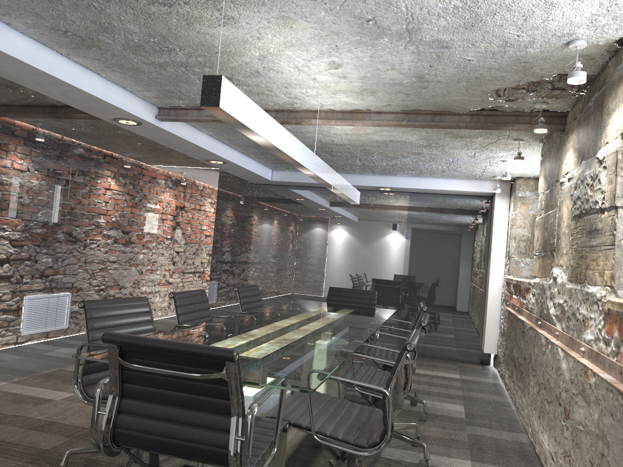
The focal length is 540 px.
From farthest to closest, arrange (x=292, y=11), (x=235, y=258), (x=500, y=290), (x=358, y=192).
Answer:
(x=235, y=258) → (x=500, y=290) → (x=358, y=192) → (x=292, y=11)

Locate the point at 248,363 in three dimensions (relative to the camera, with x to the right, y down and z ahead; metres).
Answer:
(-0.24, 0.50, 2.07)

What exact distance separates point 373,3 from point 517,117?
5.72 feet

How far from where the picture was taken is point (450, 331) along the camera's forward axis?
654 cm

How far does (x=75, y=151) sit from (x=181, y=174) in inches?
73.9

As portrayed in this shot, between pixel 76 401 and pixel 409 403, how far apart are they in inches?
99.0

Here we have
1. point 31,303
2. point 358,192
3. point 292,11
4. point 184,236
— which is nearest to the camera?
point 292,11

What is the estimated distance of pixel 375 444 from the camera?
2.09 metres

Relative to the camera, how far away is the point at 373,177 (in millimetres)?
6484

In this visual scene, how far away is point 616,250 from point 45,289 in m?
4.02

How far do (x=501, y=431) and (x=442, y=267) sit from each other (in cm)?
295

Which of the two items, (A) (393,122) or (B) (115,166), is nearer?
(A) (393,122)

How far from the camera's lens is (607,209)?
2.32 meters

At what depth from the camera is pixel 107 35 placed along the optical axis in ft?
8.86

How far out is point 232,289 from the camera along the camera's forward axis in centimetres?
727

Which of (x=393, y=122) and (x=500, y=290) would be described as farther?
(x=500, y=290)

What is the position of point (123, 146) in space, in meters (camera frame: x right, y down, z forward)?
(-1.82, -0.84, 5.21)

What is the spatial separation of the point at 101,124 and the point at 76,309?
1670 mm

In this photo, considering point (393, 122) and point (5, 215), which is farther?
point (5, 215)

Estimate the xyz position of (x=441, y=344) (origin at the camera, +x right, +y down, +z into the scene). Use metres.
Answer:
(1.58, 1.35, 6.56)

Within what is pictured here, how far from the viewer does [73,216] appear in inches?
181

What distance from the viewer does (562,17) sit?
2104 millimetres

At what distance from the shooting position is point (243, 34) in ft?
8.37
